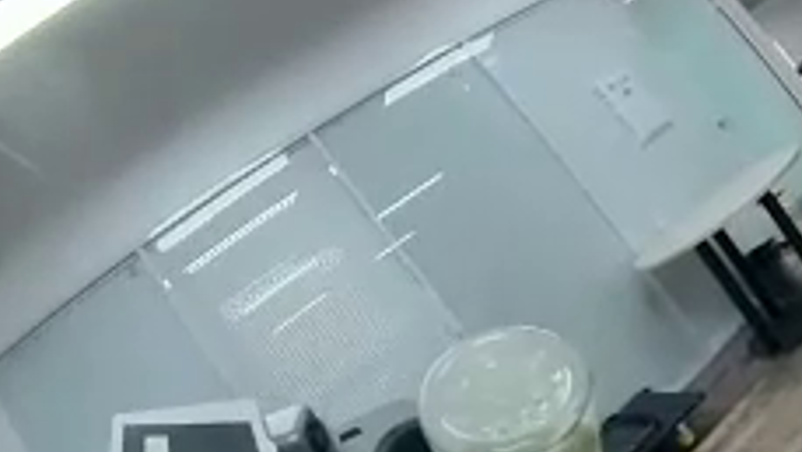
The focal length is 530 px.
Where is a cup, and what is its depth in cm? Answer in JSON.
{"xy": [506, 418], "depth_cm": 18.3}
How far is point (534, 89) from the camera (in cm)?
310.0
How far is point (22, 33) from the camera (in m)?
1.614
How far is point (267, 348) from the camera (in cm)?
265.5
